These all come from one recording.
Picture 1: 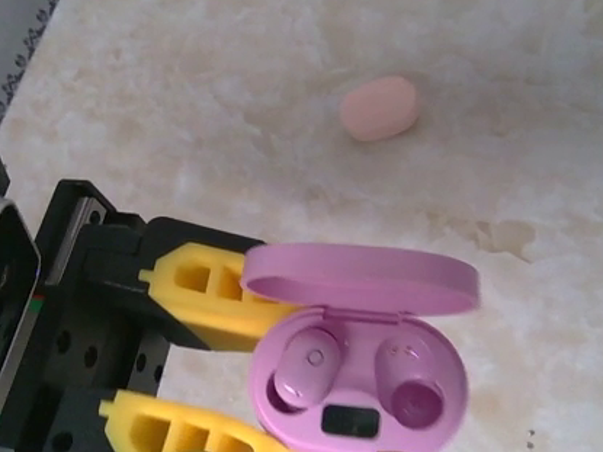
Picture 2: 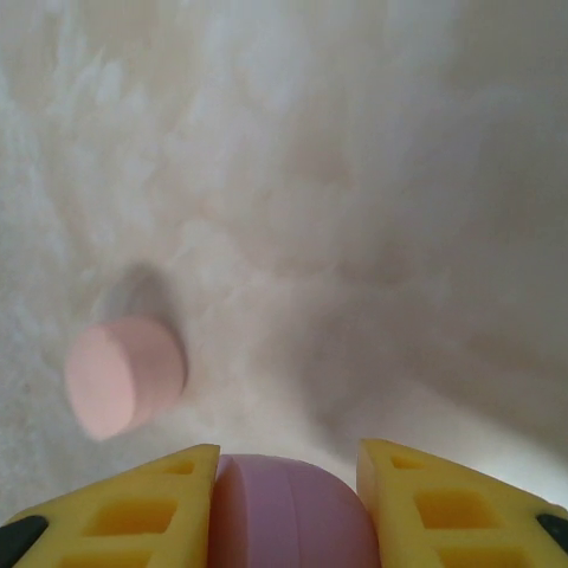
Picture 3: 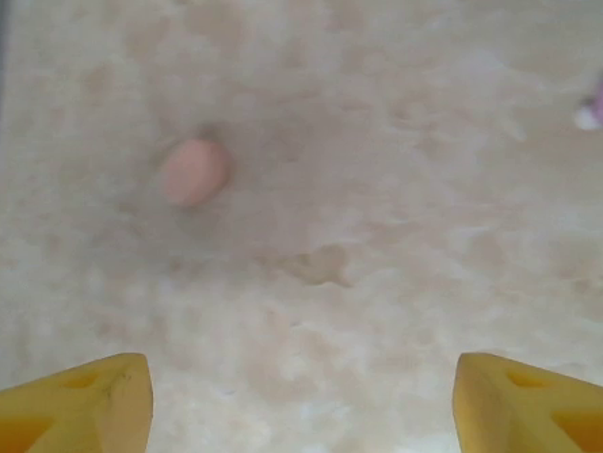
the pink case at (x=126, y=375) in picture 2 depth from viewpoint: 156 millimeters
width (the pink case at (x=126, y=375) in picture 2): 38 millimeters
